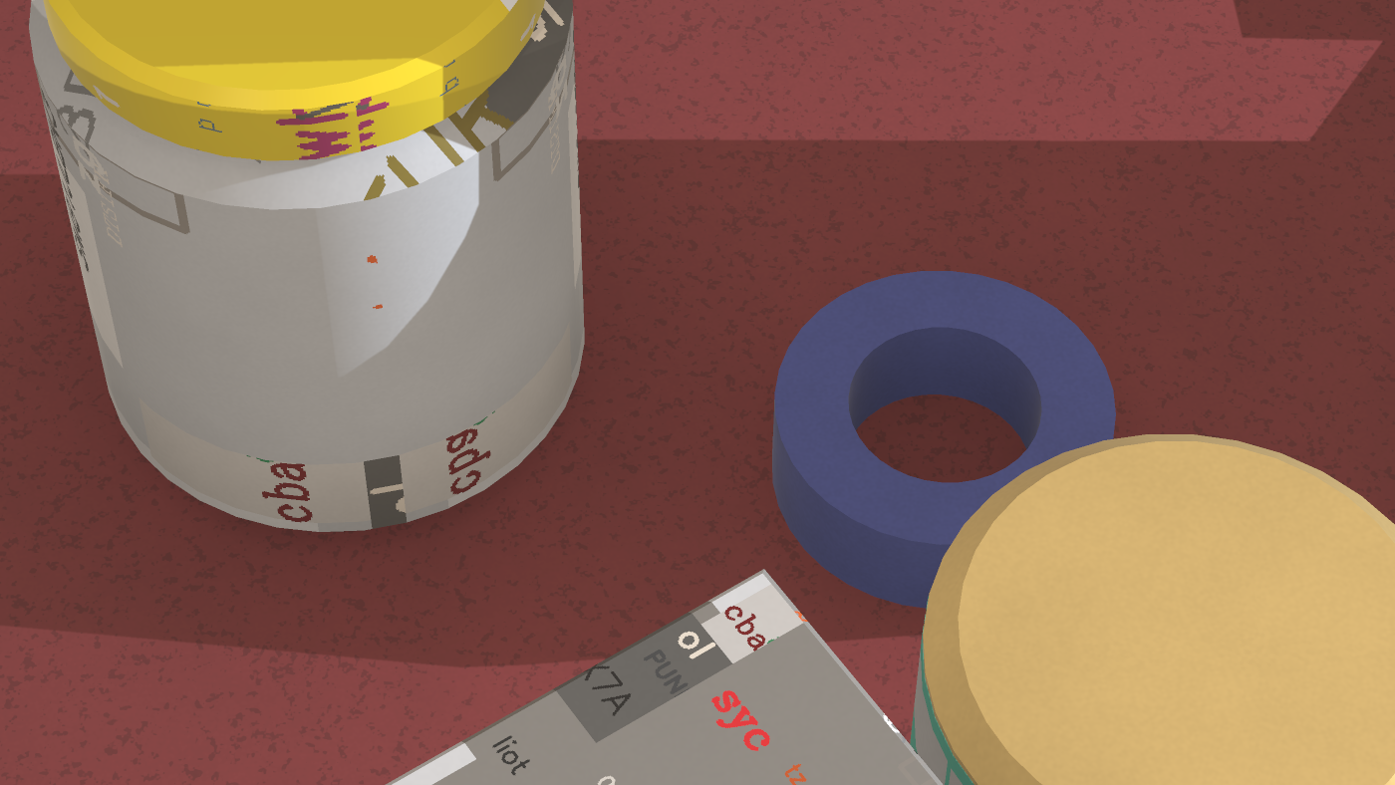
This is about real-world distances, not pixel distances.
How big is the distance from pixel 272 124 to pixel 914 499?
0.129m

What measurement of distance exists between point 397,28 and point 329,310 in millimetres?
49

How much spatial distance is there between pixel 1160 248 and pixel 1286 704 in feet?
0.686

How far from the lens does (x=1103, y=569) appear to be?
1.351ft

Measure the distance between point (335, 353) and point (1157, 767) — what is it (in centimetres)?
17.1

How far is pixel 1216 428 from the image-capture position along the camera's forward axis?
1.888ft

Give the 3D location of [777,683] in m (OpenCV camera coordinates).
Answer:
(0.009, 0.031, 0.360)

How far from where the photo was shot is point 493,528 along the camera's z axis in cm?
56.2

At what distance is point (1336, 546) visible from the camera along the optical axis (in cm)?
41.4

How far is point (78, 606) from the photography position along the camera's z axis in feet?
1.813

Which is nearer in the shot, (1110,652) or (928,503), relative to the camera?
(1110,652)

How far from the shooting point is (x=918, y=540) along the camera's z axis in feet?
1.766

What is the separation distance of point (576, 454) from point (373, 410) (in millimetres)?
53

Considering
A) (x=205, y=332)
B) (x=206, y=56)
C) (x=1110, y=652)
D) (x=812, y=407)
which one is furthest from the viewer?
(x=812, y=407)

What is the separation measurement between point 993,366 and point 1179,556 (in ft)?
0.516

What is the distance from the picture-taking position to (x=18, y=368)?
58.2 cm

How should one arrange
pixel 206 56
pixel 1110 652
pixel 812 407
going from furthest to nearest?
1. pixel 812 407
2. pixel 206 56
3. pixel 1110 652

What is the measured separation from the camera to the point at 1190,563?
41.2 centimetres

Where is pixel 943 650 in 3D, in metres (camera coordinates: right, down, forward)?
(0.030, 0.031, 0.407)

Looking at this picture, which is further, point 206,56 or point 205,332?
point 205,332

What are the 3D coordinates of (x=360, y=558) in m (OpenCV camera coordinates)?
(-0.056, 0.028, 0.559)

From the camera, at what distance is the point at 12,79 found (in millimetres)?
622
